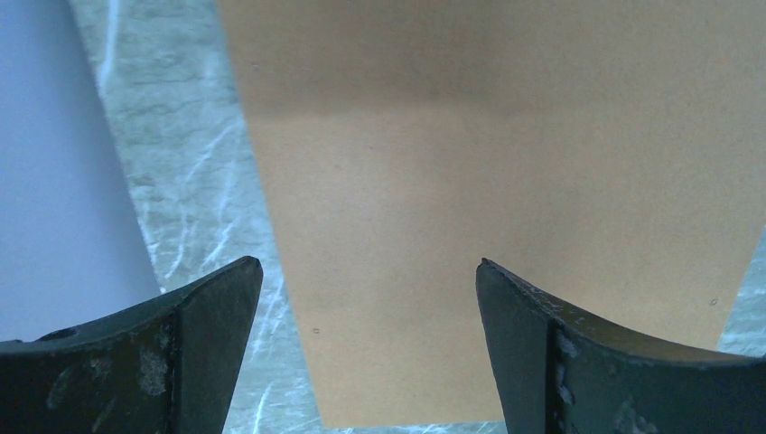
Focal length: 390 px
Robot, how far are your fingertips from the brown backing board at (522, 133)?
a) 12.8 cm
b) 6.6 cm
a
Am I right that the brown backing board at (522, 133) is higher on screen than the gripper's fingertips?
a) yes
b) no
a
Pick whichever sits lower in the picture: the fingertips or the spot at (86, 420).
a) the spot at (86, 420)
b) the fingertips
a
